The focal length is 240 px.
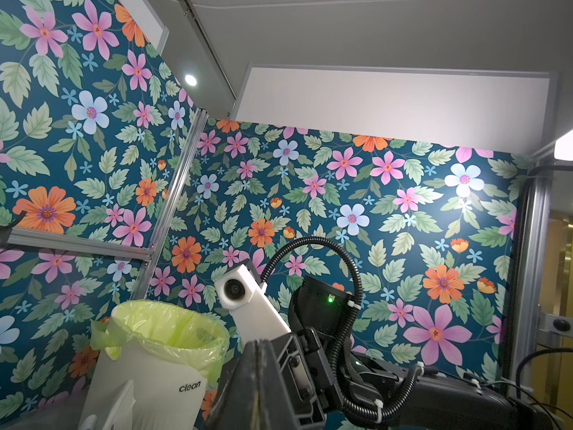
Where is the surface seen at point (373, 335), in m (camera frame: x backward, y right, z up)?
(-0.680, 0.232, -0.307)

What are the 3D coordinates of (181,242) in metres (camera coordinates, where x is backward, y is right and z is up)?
(-0.825, -0.381, -0.093)

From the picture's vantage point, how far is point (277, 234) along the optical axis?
2.556 ft

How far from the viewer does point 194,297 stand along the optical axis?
2.546 feet

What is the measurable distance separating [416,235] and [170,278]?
789mm

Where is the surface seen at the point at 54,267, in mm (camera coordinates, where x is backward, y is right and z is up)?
(-520, -557, -119)

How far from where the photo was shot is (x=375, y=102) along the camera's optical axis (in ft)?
2.952

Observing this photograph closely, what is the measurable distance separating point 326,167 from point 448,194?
1.138 ft

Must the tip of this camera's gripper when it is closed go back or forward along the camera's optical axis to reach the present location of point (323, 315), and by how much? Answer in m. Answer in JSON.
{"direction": "forward", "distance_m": 0.204}

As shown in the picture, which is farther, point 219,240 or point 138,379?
point 219,240

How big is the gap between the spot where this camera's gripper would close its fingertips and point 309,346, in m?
0.183

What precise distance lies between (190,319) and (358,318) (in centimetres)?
47.7

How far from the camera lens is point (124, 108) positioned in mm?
614

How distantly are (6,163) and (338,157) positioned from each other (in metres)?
0.812

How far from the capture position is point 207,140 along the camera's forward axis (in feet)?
2.993

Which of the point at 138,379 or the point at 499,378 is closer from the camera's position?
the point at 138,379

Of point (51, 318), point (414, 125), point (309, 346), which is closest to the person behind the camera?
point (309, 346)

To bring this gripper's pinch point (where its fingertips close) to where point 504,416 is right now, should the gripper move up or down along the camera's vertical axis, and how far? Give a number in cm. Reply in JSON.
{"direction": "down", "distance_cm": 18.3}

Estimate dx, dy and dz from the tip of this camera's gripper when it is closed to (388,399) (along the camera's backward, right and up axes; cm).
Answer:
(-19.6, 12.6, -14.9)

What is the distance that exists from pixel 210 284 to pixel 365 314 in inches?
18.97

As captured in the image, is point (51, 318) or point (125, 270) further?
point (125, 270)

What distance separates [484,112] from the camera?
2.665 feet

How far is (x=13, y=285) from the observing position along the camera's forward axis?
1.468 ft

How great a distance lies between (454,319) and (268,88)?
972mm

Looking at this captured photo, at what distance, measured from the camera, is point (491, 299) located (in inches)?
26.02

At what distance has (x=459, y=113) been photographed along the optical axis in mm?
828

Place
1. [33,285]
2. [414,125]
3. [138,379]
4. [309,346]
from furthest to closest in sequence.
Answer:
1. [414,125]
2. [33,285]
3. [138,379]
4. [309,346]
